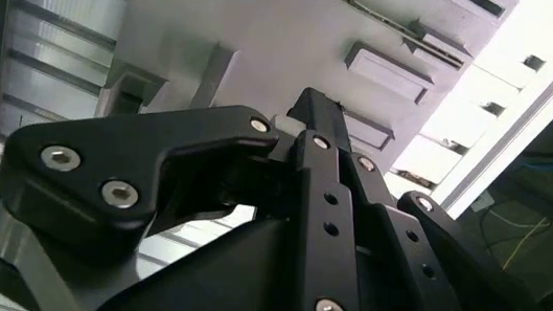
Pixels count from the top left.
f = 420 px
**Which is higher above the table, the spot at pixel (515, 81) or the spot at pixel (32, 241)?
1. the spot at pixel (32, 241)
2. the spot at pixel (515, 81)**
1

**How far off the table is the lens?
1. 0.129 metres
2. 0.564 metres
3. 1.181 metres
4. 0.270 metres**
4

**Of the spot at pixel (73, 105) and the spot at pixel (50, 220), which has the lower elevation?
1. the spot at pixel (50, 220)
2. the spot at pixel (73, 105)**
2

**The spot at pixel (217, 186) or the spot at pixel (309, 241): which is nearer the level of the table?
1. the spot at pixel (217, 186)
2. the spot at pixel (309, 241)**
1

